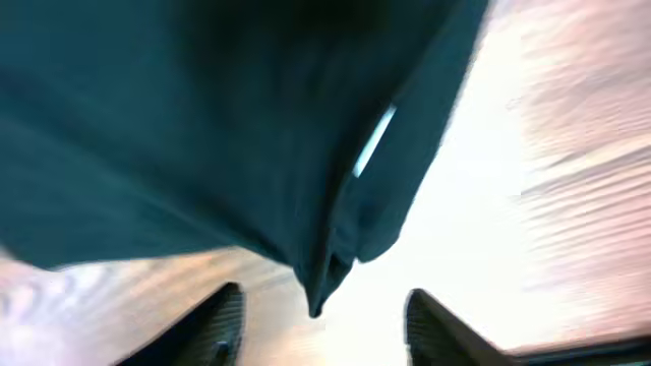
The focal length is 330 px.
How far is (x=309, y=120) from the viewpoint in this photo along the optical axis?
0.155 metres

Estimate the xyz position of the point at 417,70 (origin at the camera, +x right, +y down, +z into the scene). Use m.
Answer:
(0.038, -0.048, 0.138)

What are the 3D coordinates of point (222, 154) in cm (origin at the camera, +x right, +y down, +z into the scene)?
(-5.3, -1.5, 16.8)

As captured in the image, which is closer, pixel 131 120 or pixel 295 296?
pixel 131 120

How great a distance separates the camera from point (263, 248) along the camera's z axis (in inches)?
8.06

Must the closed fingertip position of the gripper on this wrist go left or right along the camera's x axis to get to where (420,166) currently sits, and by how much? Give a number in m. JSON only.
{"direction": "right", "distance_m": 0.049}

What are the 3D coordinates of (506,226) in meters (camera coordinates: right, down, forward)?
(0.108, 0.025, 0.198)

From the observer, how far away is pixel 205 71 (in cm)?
14.2

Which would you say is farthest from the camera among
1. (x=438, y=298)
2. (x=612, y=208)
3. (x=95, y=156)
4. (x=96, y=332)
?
(x=96, y=332)

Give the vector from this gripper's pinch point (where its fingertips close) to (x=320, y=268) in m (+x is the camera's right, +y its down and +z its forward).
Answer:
(-0.003, 0.020, 0.116)

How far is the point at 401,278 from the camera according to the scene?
0.227m

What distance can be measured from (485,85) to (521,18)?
2.8 cm

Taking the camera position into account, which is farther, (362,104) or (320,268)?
(320,268)

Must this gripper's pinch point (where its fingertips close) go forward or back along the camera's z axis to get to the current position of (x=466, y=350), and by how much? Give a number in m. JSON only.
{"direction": "back", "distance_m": 0.036}

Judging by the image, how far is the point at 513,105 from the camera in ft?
0.501

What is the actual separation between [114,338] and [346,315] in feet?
0.663

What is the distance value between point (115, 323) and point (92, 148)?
0.575ft

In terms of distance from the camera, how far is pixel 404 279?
0.228 meters

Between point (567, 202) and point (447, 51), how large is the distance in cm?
12.1

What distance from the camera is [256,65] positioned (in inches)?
5.50

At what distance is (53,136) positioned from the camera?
162mm

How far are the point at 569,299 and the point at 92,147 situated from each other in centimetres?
32.3

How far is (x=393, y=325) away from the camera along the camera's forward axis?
0.263 m

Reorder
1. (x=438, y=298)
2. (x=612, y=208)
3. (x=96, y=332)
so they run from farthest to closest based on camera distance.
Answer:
(x=96, y=332) > (x=438, y=298) > (x=612, y=208)

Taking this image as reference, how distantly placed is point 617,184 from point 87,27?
0.268m

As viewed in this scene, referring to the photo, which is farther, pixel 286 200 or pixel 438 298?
pixel 438 298

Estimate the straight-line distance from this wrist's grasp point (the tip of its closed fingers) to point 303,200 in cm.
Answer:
9.1
